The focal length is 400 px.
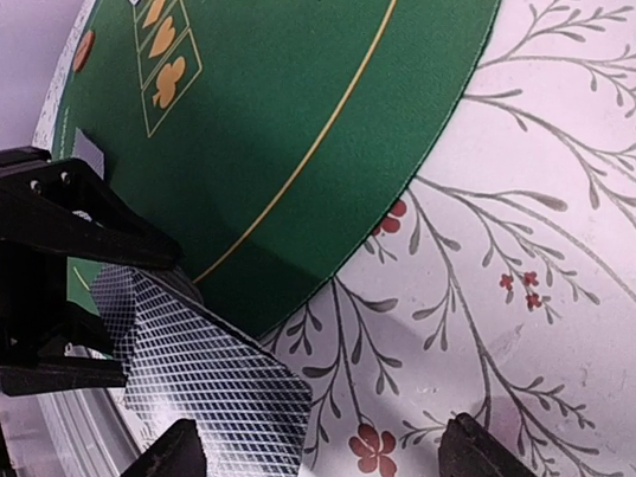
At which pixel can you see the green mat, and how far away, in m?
(291,92), 0.146 m

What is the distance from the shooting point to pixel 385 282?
4.55 inches

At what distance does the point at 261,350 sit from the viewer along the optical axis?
0.394 ft

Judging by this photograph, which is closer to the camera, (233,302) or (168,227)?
(233,302)

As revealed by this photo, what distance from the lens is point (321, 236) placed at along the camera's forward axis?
13.0cm

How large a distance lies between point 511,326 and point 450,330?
0.054 ft

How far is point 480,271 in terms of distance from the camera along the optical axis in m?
0.098

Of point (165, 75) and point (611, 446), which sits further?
point (165, 75)

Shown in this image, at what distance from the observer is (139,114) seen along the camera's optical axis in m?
0.230

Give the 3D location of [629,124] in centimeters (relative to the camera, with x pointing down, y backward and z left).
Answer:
(-2.7, -7.6, -7.6)

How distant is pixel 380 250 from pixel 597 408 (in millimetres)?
75

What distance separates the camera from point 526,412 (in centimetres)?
8.6

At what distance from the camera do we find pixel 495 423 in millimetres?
90

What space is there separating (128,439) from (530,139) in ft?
0.906

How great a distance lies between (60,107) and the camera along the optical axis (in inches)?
15.30

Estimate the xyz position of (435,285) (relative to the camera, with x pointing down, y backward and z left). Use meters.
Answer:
(0.013, -0.106, -0.032)

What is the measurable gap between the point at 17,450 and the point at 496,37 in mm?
816

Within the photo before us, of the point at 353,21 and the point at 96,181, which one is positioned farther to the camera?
the point at 96,181
